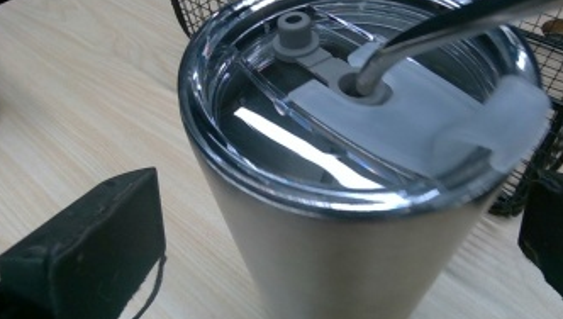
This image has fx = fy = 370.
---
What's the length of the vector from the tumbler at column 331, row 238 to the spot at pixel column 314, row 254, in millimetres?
11 millimetres.

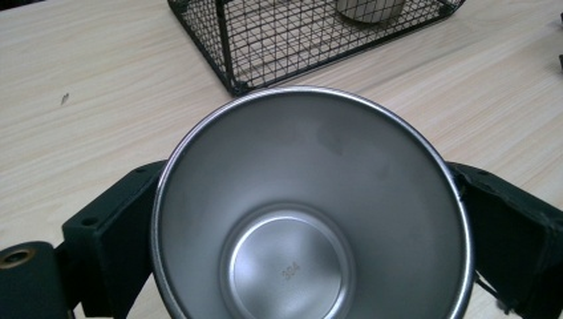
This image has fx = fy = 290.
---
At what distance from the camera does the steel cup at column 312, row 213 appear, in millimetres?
113 millimetres.

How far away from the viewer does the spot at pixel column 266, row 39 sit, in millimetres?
342 millimetres.

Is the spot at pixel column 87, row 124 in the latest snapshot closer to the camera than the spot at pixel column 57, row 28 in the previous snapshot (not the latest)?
Yes.

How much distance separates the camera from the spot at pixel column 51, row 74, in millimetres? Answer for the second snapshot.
311 millimetres.

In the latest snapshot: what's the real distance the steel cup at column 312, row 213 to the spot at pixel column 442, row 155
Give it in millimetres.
192 millimetres.

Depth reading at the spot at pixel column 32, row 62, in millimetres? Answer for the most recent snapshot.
322 millimetres.

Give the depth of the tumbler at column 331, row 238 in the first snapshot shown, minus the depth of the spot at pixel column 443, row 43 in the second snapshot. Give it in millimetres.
-256 millimetres.

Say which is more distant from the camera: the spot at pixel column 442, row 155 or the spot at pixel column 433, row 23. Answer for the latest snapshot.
The spot at pixel column 433, row 23.

